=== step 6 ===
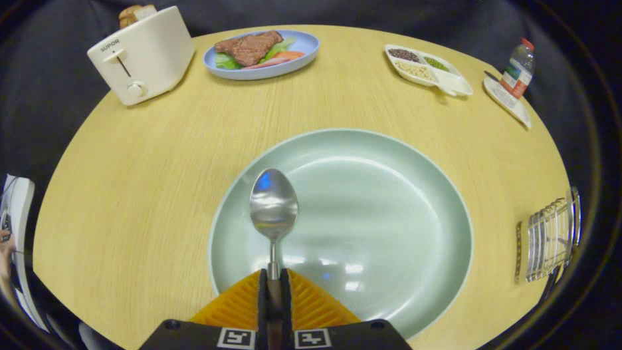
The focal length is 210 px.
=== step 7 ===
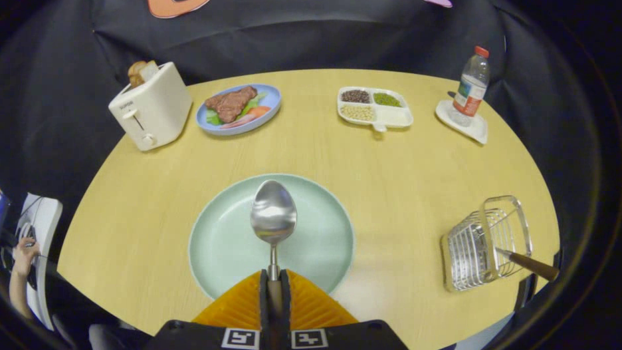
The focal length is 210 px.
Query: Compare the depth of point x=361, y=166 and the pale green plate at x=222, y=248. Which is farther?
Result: Point x=361, y=166.
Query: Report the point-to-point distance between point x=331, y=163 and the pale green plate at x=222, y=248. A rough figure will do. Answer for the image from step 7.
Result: 223mm.
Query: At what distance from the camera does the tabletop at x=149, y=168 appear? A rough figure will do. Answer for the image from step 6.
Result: 192mm.
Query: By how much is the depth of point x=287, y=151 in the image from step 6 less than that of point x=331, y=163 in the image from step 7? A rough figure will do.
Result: 178mm.
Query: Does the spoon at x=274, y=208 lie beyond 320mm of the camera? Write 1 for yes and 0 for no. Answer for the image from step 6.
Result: 0
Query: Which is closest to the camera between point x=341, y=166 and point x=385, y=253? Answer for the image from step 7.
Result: Point x=385, y=253.
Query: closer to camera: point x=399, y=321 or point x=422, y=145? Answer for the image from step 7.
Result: Point x=399, y=321.
